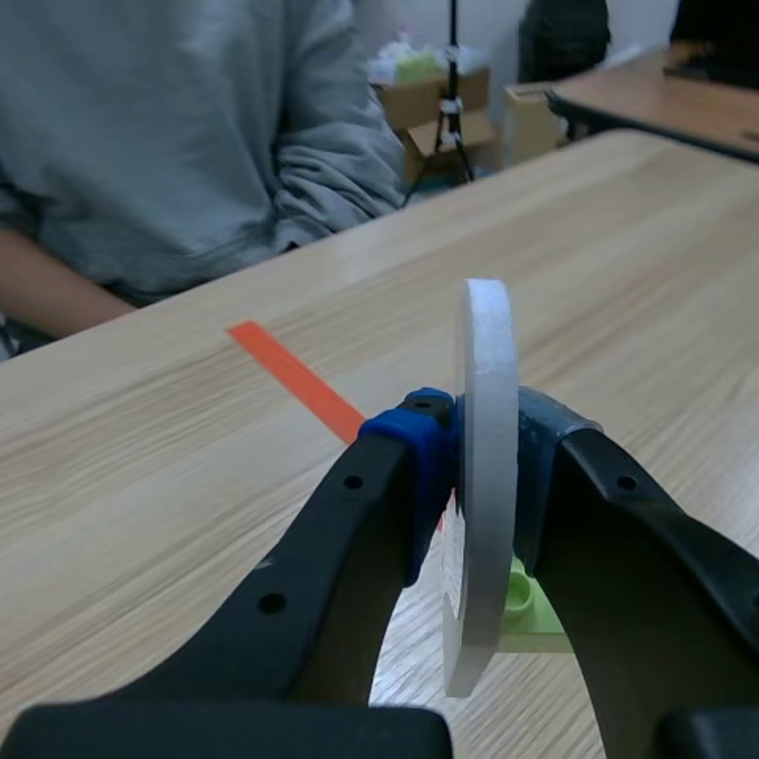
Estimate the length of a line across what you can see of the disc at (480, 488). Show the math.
Real size ≈ 1.1 cm
Edge pixels: (457, 487), (516, 491)
Size in the image = √((516 - 457)² + (491 - 487)²) = 59 px
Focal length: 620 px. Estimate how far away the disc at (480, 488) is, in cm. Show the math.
Distance = focal length × real size / size in the image = 620 × 1.1 / 59 = 11.6 cm
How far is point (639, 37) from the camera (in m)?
2.288
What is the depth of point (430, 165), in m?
2.106
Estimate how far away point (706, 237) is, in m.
0.504
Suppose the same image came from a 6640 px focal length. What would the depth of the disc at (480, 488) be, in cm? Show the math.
Distance = focal length × real size / size in the image = 6640 × 1.1 / 59 = 123.8 cm
